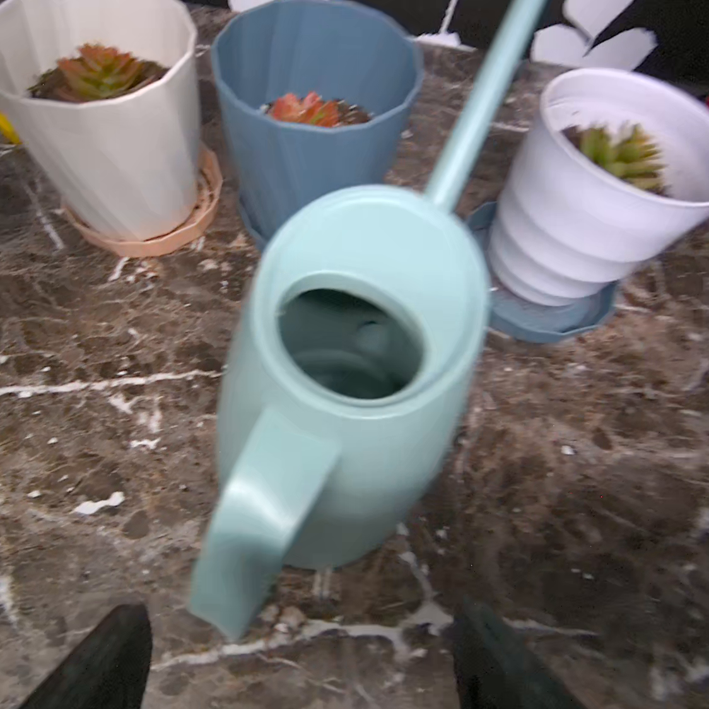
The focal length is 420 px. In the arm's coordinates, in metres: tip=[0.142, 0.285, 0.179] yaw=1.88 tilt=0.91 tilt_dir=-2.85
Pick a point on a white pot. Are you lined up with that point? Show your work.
White pot: pixel (118, 152)
Going straight down, the gripper lands at: (291, 605)
Gap right in the image ≈ -0.114 m
Gap up in the image ≈ 0.241 m
Image right, in the arm's axes = (cos(yaw), sin(yaw)) = (cos(1.88), sin(1.88)) = (-0.304, 0.953)
Image up, in the arm's axes = (-sin(yaw), cos(yaw)) = (-0.953, -0.304)
Move = gap right × image right + gap up × image up = -0.114 × (-0.304, 0.953) + 0.241 × (-0.953, -0.304) = (-0.195, -0.182) m
New position = tip + move = (0.142, 0.285) + (-0.195, -0.182) = (-0.053, 0.103) m
Distance to move = √((-0.195)² + (-0.182)²) = 0.267 m
Lined up (within 0.02 m)? 0.267 ≥ 0.02, so no
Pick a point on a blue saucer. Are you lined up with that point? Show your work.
Blue saucer: pixel (535, 323)
Going straight down, the gripper lands at: (291, 605)
Gap right in the image ≈ 0.197 m
Gap up in the image ≈ 0.194 m
Image right, in the arm's axes = (cos(yaw), sin(yaw)) = (cos(1.88), sin(1.88)) = (-0.304, 0.953)
Image up, in the arm's axes = (-sin(yaw), cos(yaw)) = (-0.953, -0.304)
Move = gap right × image right + gap up × image up = 0.197 × (-0.304, 0.953) + 0.194 × (-0.953, -0.304) = (-0.245, 0.129) m
New position = tip + move = (0.142, 0.285) + (-0.245, 0.129) = (-0.103, 0.414) m
Distance to move = √((-0.245)² + 0.129²) = 0.277 m
Lined up (within 0.02 m)? 0.277 ≥ 0.02, so no
